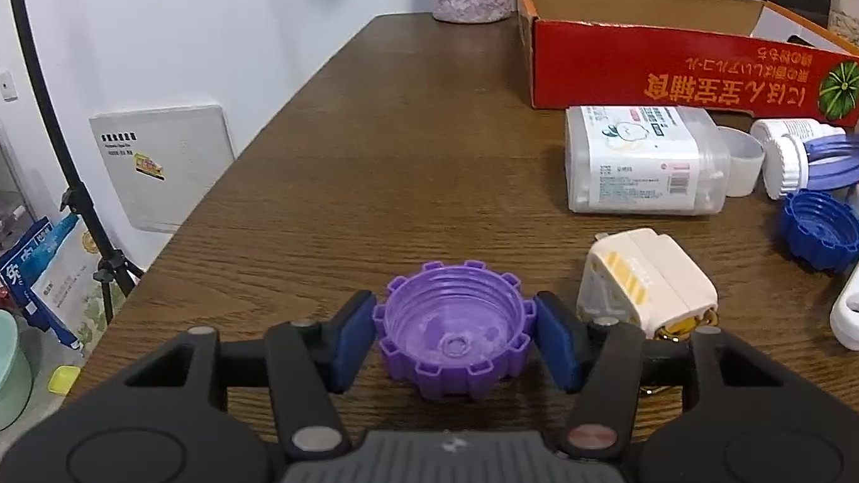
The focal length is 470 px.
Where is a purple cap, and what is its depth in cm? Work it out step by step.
Location: (453, 330)
Edges: (377, 330), (532, 328)
Size in the image = √((532 - 377)² + (330 - 328)²) = 155 px
True size ≈ 4.6 cm
Depth = focal length × true size / size in the image = 470 × 4.6 / 155 = 13.9 cm
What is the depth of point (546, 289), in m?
0.196
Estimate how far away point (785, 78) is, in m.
0.307
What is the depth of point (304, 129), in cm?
34.1
